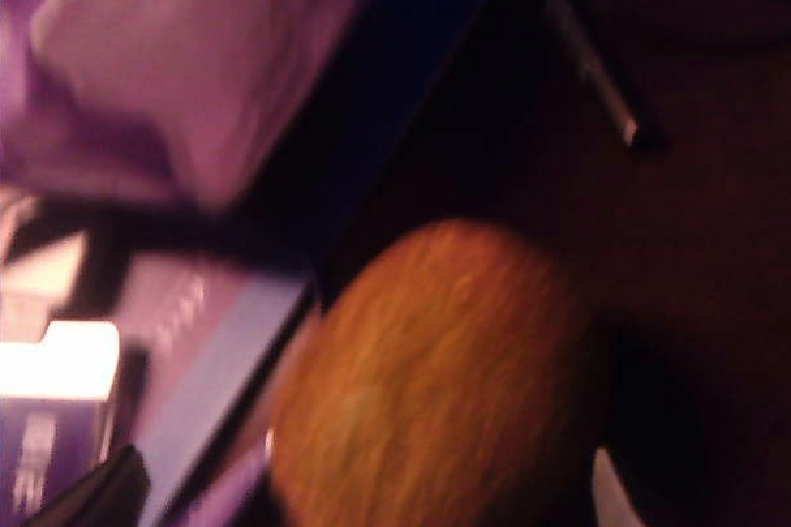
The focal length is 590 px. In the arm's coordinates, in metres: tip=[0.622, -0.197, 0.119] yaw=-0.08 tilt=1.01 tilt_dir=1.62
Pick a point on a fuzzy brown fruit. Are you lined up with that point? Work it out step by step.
Fuzzy brown fruit: pixel (441, 406)
Spot straight below the gripper: (366, 455)
Error right in the image: about 0.012 m
Error up in the image: about 0.007 m
Image right, in the arm's axes = (cos(yaw), sin(yaw)) = (cos(-0.08), sin(-0.08)) = (0.997, -0.080)
Image up, in the arm's axes = (-sin(yaw), cos(yaw)) = (0.080, 0.997)
Move = error right * image right + error up * image up = 0.012 * (0.997, -0.080) + 0.007 * (0.080, 0.997) = (0.013, 0.006) m
New position = tip + move = (0.622, -0.197) + (0.013, 0.006) = (0.635, -0.191) m
Distance to move = sqrt(0.013^2 + 0.006^2) = 0.014 m
Lined up (within 0.02 m)? 0.014 < 0.02, so yes
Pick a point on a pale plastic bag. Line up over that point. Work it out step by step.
Pale plastic bag: pixel (194, 34)
Spot straight below the gripper: (366, 455)
Error right in the image: about -0.032 m
Error up in the image: about 0.072 m
Image right, in the arm's axes = (cos(yaw), sin(yaw)) = (cos(-0.08), sin(-0.08)) = (0.997, -0.080)
Image up, in the arm's axes = (-sin(yaw), cos(yaw)) = (0.080, 0.997)
Move = error right * image right + error up * image up = -0.032 * (0.997, -0.080) + 0.072 * (0.080, 0.997) = (-0.026, 0.074) m
New position = tip + move = (0.622, -0.197) + (-0.026, 0.074) = (0.596, -0.123) m
Distance to move = sqrt((-0.026)^2 + 0.074^2) = 0.078 m
Lined up before the move (within 0.02 m)? 0.078 >= 0.02, so no
